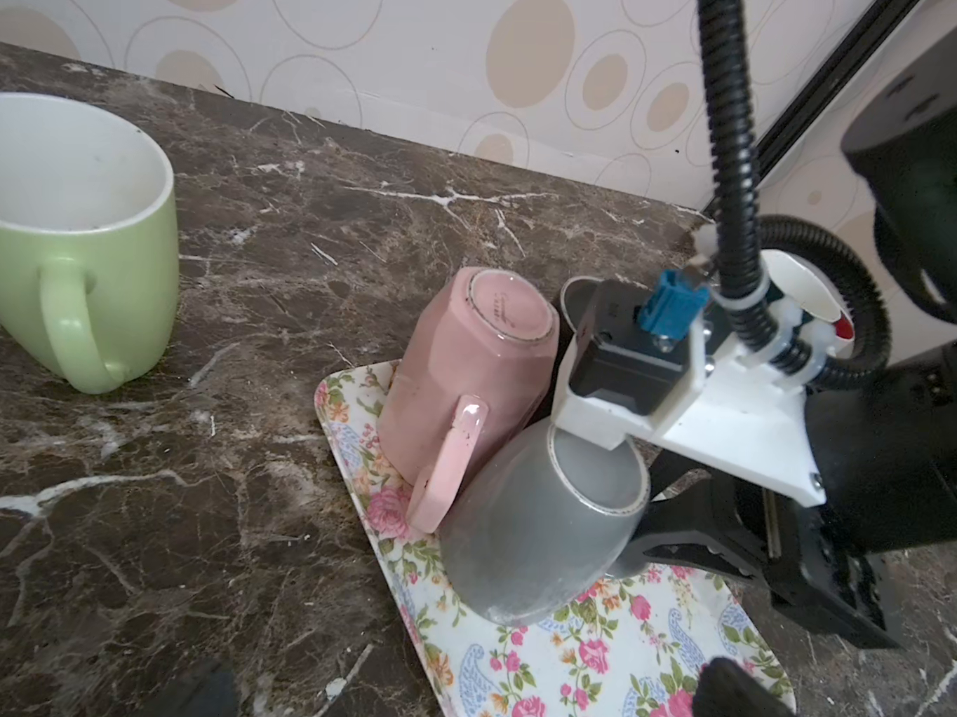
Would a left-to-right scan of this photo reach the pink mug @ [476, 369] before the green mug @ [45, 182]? no
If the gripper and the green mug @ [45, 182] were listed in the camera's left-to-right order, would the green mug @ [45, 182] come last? no
